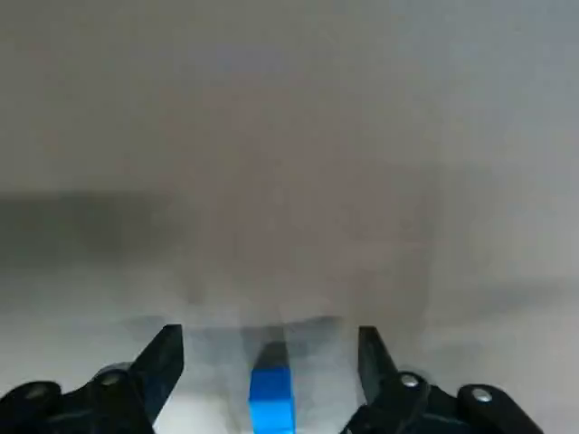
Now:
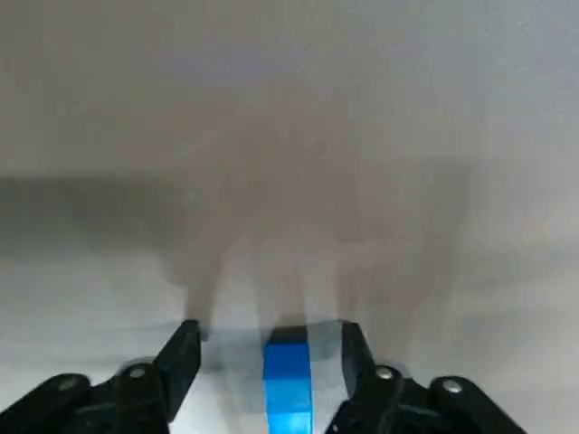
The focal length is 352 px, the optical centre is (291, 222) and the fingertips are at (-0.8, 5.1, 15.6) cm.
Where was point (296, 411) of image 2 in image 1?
[279, 429]
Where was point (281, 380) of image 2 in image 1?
[265, 402]
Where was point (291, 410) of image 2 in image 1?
[275, 429]
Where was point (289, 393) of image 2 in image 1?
[272, 415]
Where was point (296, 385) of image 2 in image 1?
[279, 407]
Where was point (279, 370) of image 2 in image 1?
[263, 392]
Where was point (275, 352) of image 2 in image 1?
[259, 376]
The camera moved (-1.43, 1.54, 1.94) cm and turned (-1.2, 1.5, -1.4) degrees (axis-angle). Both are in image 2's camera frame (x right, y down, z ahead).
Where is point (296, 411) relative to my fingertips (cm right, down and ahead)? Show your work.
In image 1: (279, 429)
Lens distortion: small
Corrected for the turn = (279, 429) rotated by (1.2, -1.5, 1.4) degrees = (265, 419)
Shift in x = 265 − 296 = -31 px
Pixels from centre = 265 − 291 = -26 px
Depth = (focal length × move right − pixels from centre × move ahead) ÷ shift = (352 × (-1.43) − (-26) × 1.94) ÷ (-31) = (-503.36 − (-50.44)) ÷ (-31) = -452.92 ÷ (-31) = 14.6 cm
Right of the camera ≈ 0.2 cm
Down from the camera ≈ 8.0 cm
Offset = (right, down, depth) − fingertips = (0.2, 8.0, 14.6) − (-0.8, 5.1, 15.6) = (1.0, 2.9, -1.0) cm
If I closed now, would that point be between the fingertips? no
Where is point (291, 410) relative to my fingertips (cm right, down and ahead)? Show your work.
In image 1: (275, 429)
Lens distortion: small
Corrected for the turn = (275, 429) rotated by (1.2, -1.5, 1.4) degrees = (261, 419)
Shift in x = 261 − 291 = -30 px
Pixels from centre = 261 − 291 = -30 px
Depth = (focal length × move right − pixels from centre × move ahead) ÷ shift = (352 × (-1.43) − (-30) × 1.94) ÷ (-30) = (-503.36 − (-58.2)) ÷ (-30) = -445.16 ÷ (-30) = 14.8 cm
Right of the camera = (x − centre x) × depth ÷ focal length = (291 − 291) × 14.8 ÷ 352 = 0.0 cm
Down from the camera = (y − centre y) × depth ÷ focal length = (410 − 222) × 14.8 ÷ 352 = 7.9 cm
Offset = (right, down, depth) − fingertips = (0.0, 7.9, 14.8) − (-0.8, 5.1, 15.6) = (0.8, 2.8, -0.8) cm
If I closed now, would that point be between the fingertips? no
